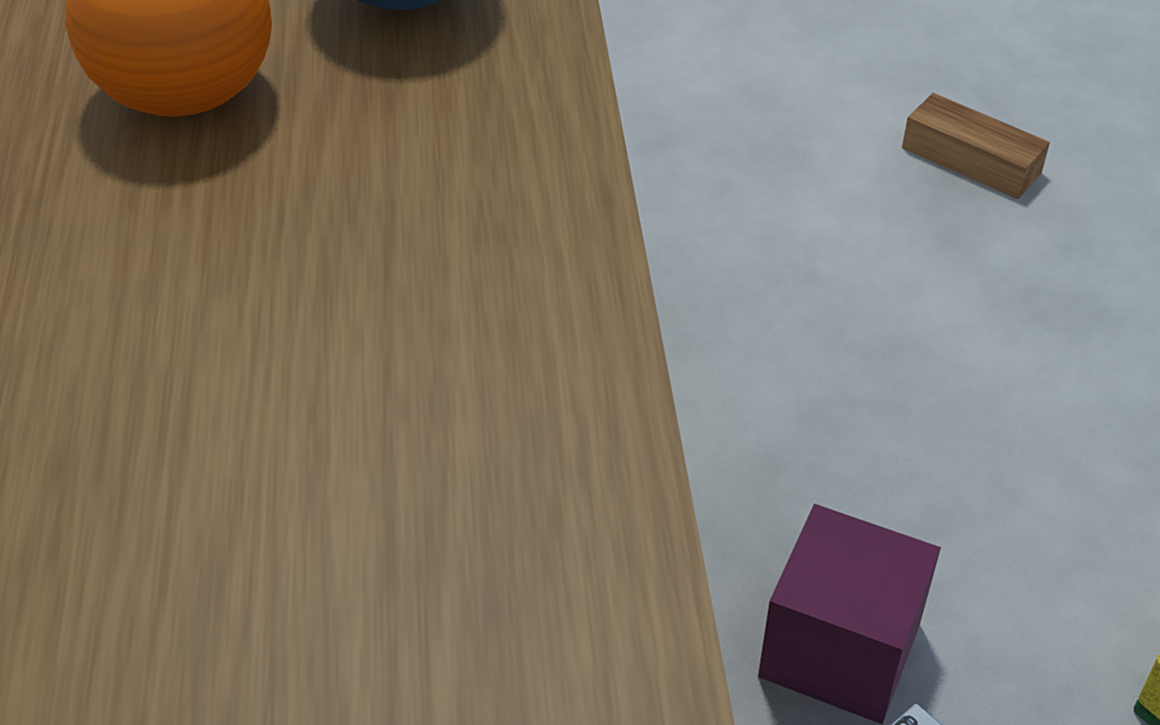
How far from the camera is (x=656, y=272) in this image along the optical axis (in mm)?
758

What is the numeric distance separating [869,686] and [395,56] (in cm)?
27.6

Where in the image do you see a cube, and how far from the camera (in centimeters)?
(846, 612), 56.5 centimeters

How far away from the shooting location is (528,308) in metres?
0.446

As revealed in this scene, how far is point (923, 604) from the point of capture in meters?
0.597

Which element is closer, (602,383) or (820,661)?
(602,383)

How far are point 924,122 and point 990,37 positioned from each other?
11.8 centimetres

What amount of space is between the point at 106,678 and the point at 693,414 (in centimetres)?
37.1

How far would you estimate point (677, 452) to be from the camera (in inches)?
16.14

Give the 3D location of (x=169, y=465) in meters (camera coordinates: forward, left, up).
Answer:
(0.406, 0.104, -0.026)

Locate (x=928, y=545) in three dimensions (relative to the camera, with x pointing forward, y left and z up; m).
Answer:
(0.586, -0.127, -0.067)

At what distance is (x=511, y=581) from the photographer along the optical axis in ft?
1.253

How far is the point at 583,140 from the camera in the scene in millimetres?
499

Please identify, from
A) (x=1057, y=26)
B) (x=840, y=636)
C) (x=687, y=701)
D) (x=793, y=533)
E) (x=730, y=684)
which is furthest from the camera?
(x=1057, y=26)

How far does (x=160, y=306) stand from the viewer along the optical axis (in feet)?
1.463

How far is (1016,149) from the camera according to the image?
79.2 cm

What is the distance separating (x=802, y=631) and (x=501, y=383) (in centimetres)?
19.8

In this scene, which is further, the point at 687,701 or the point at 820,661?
the point at 820,661
